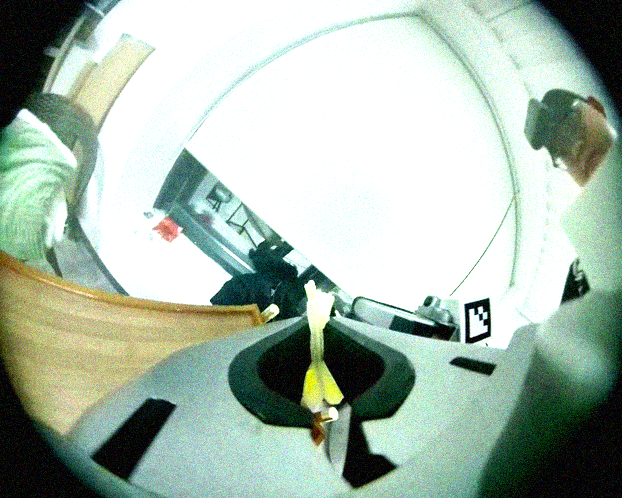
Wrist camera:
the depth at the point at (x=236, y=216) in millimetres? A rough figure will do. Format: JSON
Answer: {"answer_mm": 1582}
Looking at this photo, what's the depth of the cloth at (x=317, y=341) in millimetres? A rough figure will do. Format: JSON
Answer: {"answer_mm": 94}
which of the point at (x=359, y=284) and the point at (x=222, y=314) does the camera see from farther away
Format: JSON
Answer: {"answer": "point at (x=359, y=284)"}
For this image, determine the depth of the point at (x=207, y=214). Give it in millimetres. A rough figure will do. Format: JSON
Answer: {"answer_mm": 854}
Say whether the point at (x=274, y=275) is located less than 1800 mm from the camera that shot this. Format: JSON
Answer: {"answer": true}
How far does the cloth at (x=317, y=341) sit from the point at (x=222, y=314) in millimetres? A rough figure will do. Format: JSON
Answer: {"answer_mm": 229}
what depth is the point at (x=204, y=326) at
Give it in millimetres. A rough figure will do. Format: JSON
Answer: {"answer_mm": 189}
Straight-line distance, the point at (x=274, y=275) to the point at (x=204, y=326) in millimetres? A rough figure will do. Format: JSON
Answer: {"answer_mm": 593}
